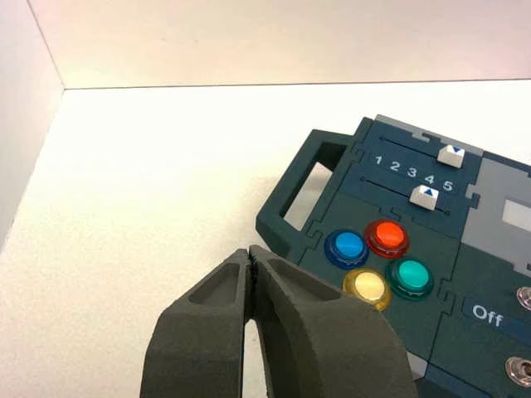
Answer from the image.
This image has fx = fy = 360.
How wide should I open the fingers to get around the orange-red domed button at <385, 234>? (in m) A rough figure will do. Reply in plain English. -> Edge to edge, the orange-red domed button at <385, 234> spans 0.03m.
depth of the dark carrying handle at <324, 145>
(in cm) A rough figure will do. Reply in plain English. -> Along the camera's viewing axis, the dark carrying handle at <324, 145> is 34cm out.
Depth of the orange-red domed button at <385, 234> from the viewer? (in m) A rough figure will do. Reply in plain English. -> The orange-red domed button at <385, 234> is at a depth of 0.27m.
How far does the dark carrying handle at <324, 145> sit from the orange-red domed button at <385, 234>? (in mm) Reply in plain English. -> The distance from the orange-red domed button at <385, 234> to the dark carrying handle at <324, 145> is 108mm.
